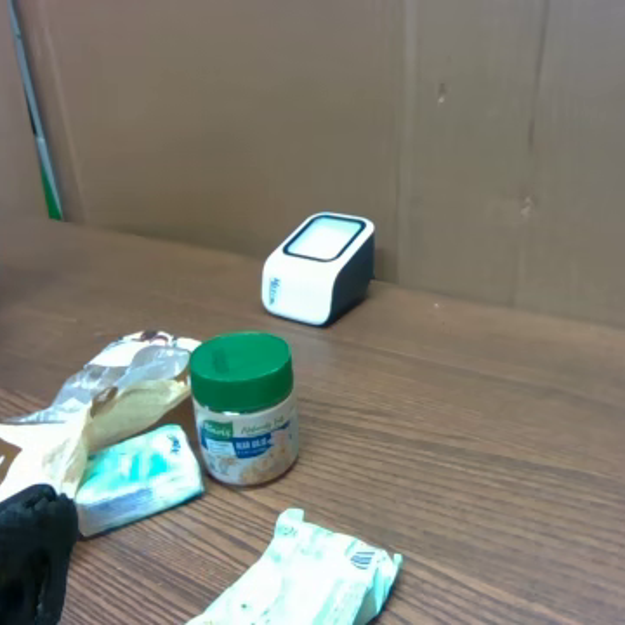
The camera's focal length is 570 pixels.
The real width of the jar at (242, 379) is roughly 0.06 meters.
